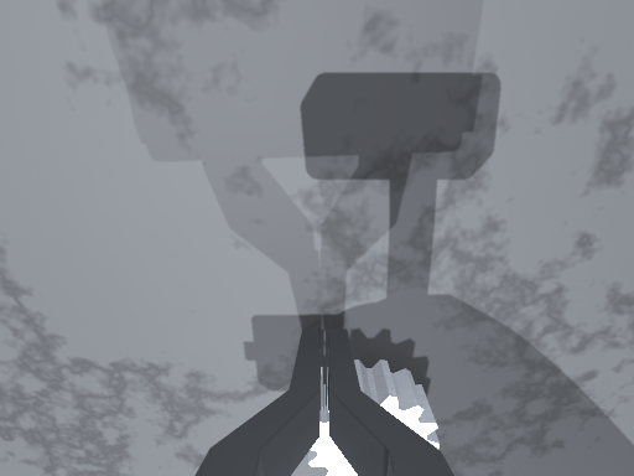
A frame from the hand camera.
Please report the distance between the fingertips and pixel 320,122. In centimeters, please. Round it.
Close to 8 centimeters.

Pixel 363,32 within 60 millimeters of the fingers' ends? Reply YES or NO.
NO

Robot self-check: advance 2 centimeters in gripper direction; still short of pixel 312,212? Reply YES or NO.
NO

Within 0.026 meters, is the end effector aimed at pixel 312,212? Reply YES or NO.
NO

